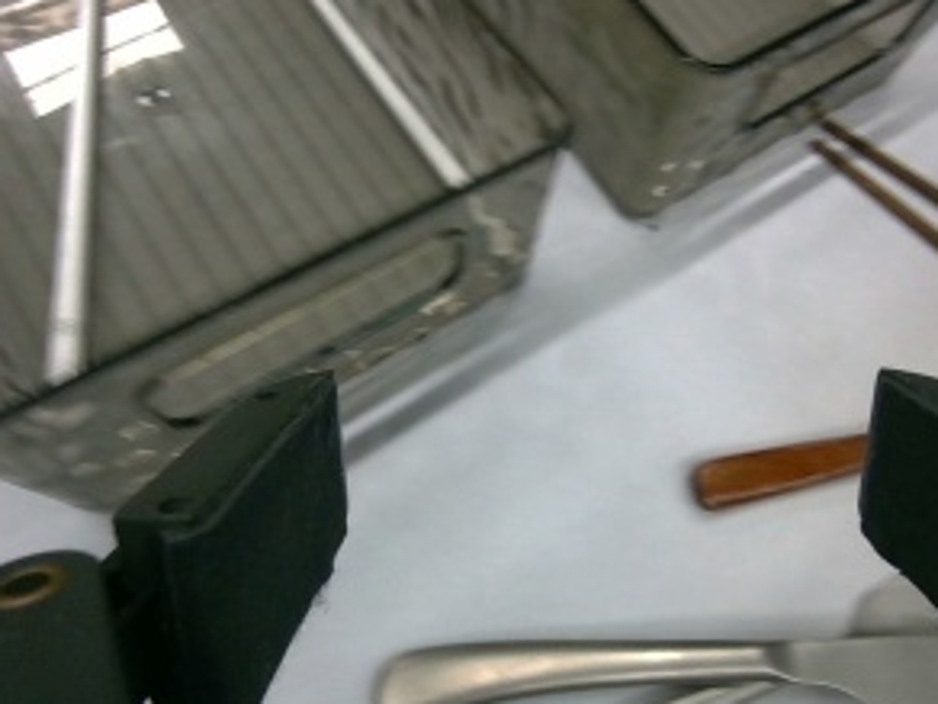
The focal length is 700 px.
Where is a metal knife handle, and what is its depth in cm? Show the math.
Pixel: (441, 679)
Opposite edges: (378, 689), (761, 646)
Span in pixels = √((761 − 378)² + (689 − 646)²) = 385 px
Actual span ≈ 10.6 cm
Depth = focal length × actual span ÷ span in pixels = 700 × 10.6 ÷ 385 = 19.3 cm
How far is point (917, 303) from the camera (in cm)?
25.6
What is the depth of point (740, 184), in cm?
26.4
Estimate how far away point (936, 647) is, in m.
0.20
